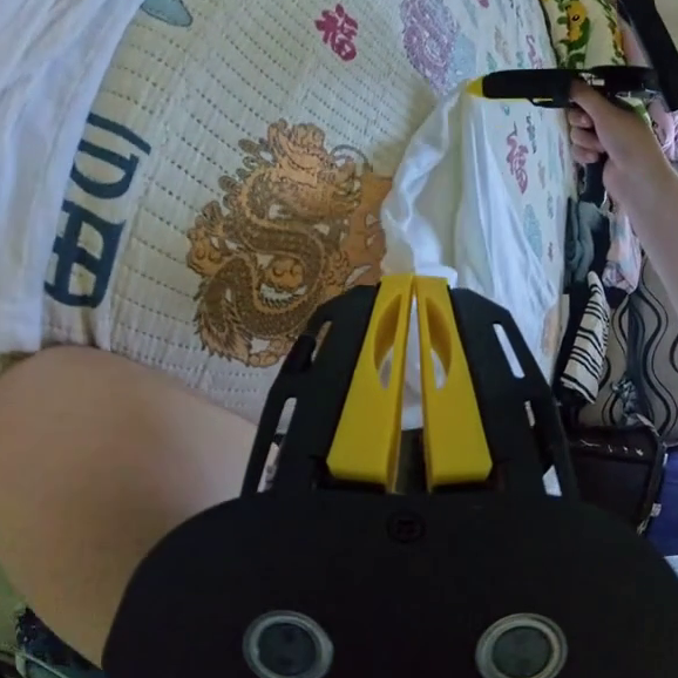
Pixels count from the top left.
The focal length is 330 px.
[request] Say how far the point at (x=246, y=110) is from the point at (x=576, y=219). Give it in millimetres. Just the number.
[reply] 1045
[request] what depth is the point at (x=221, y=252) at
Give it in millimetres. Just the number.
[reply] 179
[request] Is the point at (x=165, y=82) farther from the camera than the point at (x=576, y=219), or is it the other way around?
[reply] point at (x=576, y=219)
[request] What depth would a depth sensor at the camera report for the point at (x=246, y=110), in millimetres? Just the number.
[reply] 163
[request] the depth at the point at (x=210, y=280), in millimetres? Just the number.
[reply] 179
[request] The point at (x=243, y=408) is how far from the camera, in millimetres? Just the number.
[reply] 216
